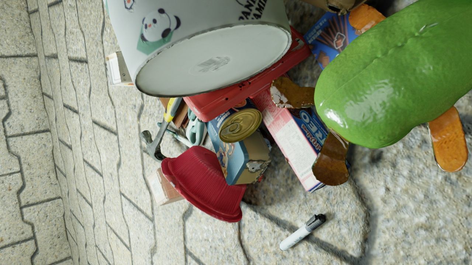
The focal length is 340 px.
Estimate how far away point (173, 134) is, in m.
0.868
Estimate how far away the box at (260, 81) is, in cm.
52.1
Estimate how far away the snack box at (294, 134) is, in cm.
53.0
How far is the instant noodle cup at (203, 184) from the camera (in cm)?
66.4
